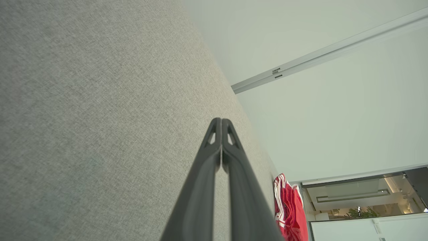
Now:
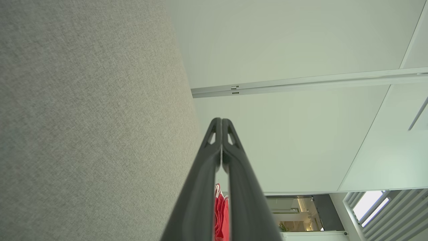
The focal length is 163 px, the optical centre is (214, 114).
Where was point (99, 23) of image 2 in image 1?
[134, 49]
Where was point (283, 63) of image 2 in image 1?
[325, 26]
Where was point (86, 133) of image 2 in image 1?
[147, 144]
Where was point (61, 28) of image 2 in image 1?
[107, 63]
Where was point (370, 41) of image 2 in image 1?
out of view
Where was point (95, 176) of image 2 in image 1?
[162, 179]
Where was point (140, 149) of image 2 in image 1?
[195, 150]
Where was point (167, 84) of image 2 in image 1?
[205, 85]
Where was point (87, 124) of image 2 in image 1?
[146, 136]
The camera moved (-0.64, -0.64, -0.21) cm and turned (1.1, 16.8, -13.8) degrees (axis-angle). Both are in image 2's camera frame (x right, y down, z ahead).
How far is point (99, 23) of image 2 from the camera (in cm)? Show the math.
In image 1: (134, 49)
Lens distortion: too large to triangulate
Depth ≈ 15.9 cm
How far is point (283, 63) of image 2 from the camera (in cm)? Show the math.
In image 1: (325, 26)
Lens distortion: small
Without the rotation = (325, 26) rotated by (-1.1, -16.8, 13.8) degrees = (279, 62)
Shift in x = 279 − 283 = -4 px, too small to triangulate
Depth ≈ 67.8 cm
